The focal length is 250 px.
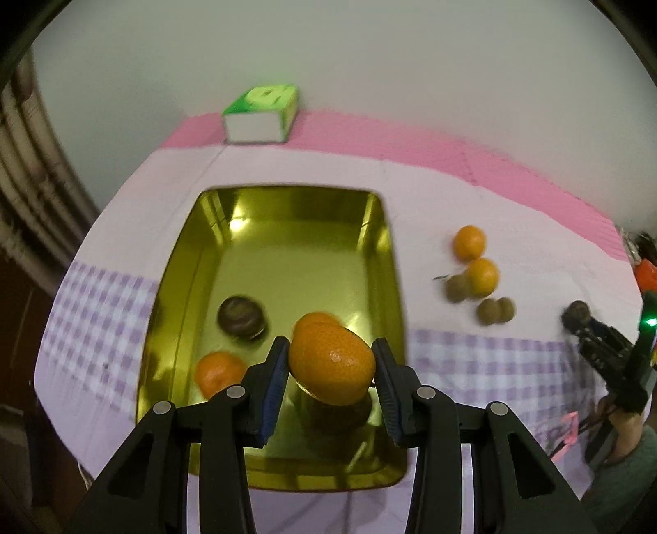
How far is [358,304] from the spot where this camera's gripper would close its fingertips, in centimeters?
9.0

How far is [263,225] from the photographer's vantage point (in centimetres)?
25.1

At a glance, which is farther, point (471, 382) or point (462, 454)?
point (471, 382)

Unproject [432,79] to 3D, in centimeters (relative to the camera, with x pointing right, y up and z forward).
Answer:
(17.8, 34.2, 30.9)

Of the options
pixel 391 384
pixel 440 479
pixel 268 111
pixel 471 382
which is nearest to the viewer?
pixel 440 479

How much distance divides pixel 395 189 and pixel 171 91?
1.680 feet

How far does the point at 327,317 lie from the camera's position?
0.577ft

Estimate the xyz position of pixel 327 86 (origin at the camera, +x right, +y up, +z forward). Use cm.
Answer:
(-0.2, 34.1, 35.6)

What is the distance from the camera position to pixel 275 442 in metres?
0.154

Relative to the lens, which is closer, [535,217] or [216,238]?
[216,238]

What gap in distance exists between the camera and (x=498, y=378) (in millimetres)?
185

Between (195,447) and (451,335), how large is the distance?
0.758ft

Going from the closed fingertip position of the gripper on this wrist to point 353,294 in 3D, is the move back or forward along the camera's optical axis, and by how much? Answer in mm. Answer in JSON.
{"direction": "forward", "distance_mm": 90}

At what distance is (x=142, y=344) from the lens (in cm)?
17.8

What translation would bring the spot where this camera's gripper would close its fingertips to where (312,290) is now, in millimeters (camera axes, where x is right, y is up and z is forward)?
(-15, 24, 89)

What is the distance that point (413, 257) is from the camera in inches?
9.68

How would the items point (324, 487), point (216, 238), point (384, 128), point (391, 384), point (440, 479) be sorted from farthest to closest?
point (384, 128)
point (216, 238)
point (324, 487)
point (391, 384)
point (440, 479)

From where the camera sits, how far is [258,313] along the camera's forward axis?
0.185 metres

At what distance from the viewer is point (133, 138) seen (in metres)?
0.440

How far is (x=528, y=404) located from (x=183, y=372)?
0.322m

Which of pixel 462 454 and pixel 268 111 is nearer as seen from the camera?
pixel 462 454

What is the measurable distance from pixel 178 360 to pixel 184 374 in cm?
1.4

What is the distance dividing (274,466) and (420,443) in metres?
0.137

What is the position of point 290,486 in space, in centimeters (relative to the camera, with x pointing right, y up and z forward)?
(-2.2, -12.0, 10.7)

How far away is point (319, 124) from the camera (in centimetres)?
38.2

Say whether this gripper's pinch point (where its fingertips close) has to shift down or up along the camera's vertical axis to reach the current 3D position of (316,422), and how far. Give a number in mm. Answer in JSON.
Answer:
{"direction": "down", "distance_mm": 71}

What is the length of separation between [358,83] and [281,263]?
0.358 m
